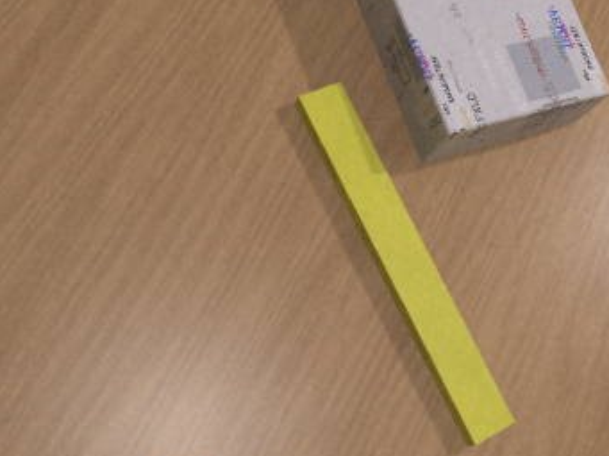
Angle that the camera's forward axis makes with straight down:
23 degrees
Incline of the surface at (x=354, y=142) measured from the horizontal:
0 degrees
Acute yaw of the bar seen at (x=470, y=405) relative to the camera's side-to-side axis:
63 degrees
